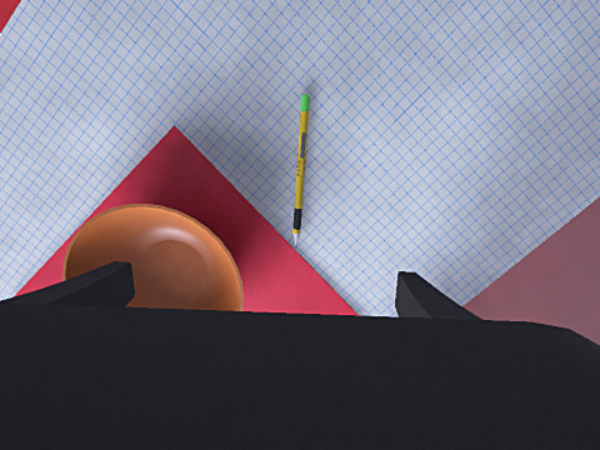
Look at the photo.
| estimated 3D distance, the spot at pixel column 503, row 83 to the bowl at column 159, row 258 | 15 inches |
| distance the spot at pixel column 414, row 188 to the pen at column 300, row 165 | 5 inches |
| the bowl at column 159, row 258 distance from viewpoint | 15 inches |
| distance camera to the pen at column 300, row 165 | 13 inches |
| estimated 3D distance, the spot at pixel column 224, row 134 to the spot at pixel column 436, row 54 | 8 inches |
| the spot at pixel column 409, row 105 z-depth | 13 inches |
